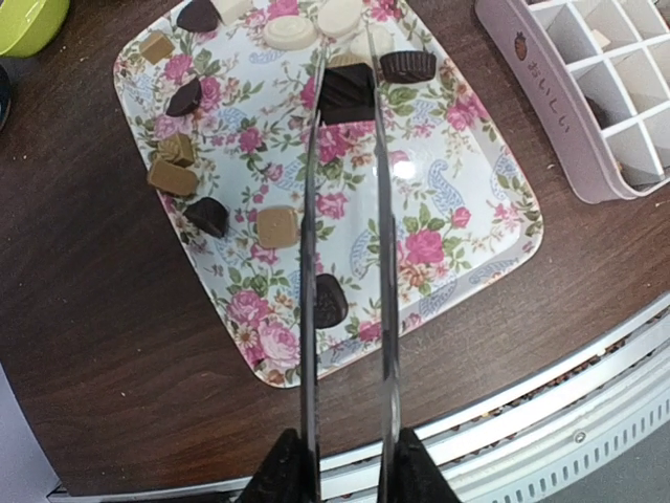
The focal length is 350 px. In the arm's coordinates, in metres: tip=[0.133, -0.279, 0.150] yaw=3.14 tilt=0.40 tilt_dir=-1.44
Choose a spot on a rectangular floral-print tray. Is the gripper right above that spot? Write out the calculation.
Rectangular floral-print tray: pixel (466, 210)
Spot straight below the gripper: (358, 339)
Error right in the image ≈ 0.069 m
Error up in the image ≈ 0.082 m
Image right, in the arm's axes = (cos(yaw), sin(yaw)) = (cos(3.14), sin(3.14)) = (-1.000, 0.002)
Image up, in the arm's axes = (-sin(yaw), cos(yaw)) = (-0.002, -1.000)
Move = error right * image right + error up * image up = 0.069 * (-1.000, 0.002) + 0.082 * (-0.002, -1.000) = (-0.069, -0.082) m
Goal = tip + move = (0.133, -0.279) + (-0.069, -0.082) = (0.064, -0.361) m
Length of the move = sqrt((-0.069)^2 + (-0.082)^2) = 0.107 m
Lined up (within 0.02 m)? 0.107 >= 0.02, so no
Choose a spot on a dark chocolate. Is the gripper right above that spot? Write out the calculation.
Dark chocolate: pixel (331, 309)
Spot straight below the gripper: (358, 339)
Error right in the image ≈ -0.016 m
Error up in the image ≈ 0.021 m
Image right, in the arm's axes = (cos(yaw), sin(yaw)) = (cos(3.14), sin(3.14)) = (-1.000, 0.002)
Image up, in the arm's axes = (-sin(yaw), cos(yaw)) = (-0.002, -1.000)
Move = error right * image right + error up * image up = -0.016 * (-1.000, 0.002) + 0.021 * (-0.002, -1.000) = (0.016, -0.021) m
Goal = tip + move = (0.133, -0.279) + (0.016, -0.021) = (0.149, -0.300) m
Length of the move = sqrt(0.016^2 + (-0.021)^2) = 0.026 m
Lined up (within 0.02 m)? 0.026 >= 0.02, so no
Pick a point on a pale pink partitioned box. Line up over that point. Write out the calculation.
Pale pink partitioned box: pixel (571, 51)
Spot straight below the gripper: (358, 339)
Error right in the image ≈ 0.152 m
Error up in the image ≈ 0.197 m
Image right, in the arm's axes = (cos(yaw), sin(yaw)) = (cos(3.14), sin(3.14)) = (-1.000, 0.002)
Image up, in the arm's axes = (-sin(yaw), cos(yaw)) = (-0.002, -1.000)
Move = error right * image right + error up * image up = 0.152 * (-1.000, 0.002) + 0.197 * (-0.002, -1.000) = (-0.152, -0.197) m
Goal = tip + move = (0.133, -0.279) + (-0.152, -0.197) = (-0.019, -0.476) m
Length of the move = sqrt((-0.152)^2 + (-0.197)^2) = 0.249 m
Lined up to begin with (within 0.02 m)? 0.249 >= 0.02, so no
